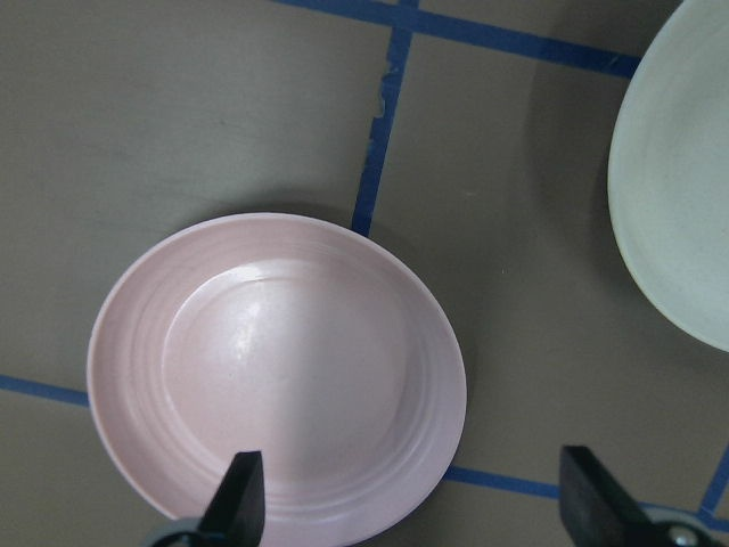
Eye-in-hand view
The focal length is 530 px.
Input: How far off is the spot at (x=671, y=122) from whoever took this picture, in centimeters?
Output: 24.6 centimetres
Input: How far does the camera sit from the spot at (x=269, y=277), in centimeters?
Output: 28.5 centimetres
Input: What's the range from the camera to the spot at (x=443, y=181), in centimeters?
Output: 26.8 centimetres
